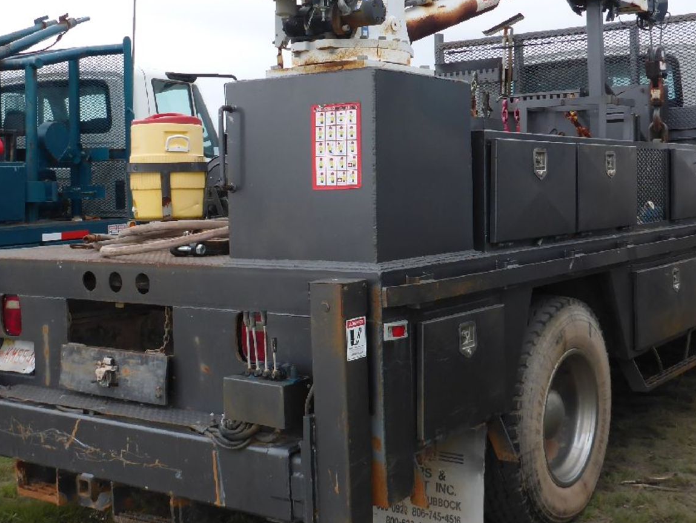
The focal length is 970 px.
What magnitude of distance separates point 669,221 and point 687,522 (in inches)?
72.4

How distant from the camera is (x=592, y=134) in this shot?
6036 mm

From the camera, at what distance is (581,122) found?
625cm

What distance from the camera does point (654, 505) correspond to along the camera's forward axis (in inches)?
173

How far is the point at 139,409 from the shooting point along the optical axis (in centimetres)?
354

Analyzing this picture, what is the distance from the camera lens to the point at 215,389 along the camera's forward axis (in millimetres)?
3400

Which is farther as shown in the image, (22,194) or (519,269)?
(22,194)

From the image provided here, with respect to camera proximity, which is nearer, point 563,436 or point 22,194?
point 563,436

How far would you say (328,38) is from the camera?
4.07m

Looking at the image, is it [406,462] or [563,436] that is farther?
[563,436]

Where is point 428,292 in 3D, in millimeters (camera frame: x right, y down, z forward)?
(262, 99, 3146)

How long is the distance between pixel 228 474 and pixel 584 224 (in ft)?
6.53

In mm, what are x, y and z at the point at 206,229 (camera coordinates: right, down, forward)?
(-608, -140, 4161)

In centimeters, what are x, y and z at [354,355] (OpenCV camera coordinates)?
(2, 28, 291)

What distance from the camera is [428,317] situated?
3194 mm

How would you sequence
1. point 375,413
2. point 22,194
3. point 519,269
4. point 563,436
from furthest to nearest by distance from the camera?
point 22,194
point 563,436
point 519,269
point 375,413

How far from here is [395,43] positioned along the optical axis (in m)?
4.25

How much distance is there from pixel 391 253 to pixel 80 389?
1.36m

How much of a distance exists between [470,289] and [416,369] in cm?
40

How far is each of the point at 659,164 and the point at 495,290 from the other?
2.16 metres

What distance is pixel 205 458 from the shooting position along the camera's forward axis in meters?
3.22

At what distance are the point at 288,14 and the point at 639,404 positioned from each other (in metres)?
3.58

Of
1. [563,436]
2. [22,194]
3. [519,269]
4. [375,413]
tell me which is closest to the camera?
[375,413]
